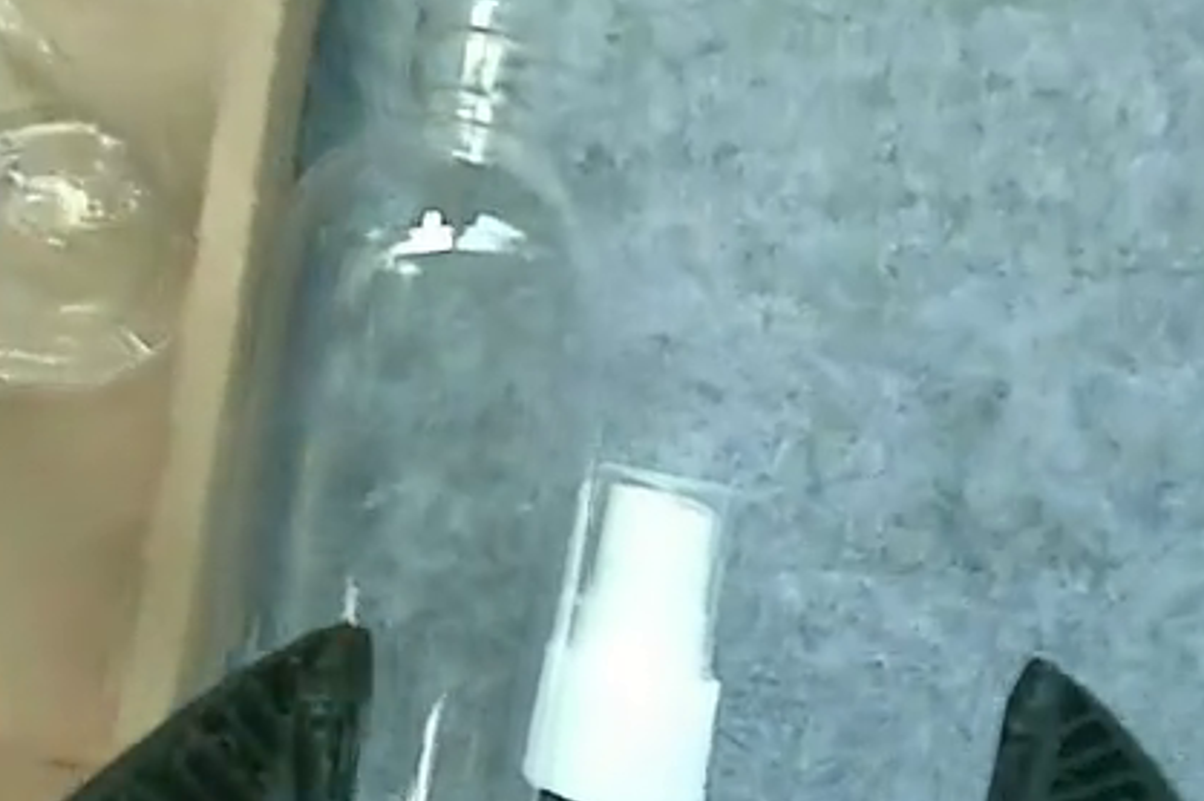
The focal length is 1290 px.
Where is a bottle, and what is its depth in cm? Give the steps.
Location: (430, 442)
Edges: (271, 481), (568, 523)
Span in the image = sqrt((568 - 271)^2 + (523 - 481)^2) = 300 px
Physical span: about 4.0 cm
Depth = focal length * physical span / span in the image = 1290 * 4.0 / 300 = 17.2 cm
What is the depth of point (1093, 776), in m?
0.104
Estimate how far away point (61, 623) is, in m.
0.172
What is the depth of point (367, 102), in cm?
17.4
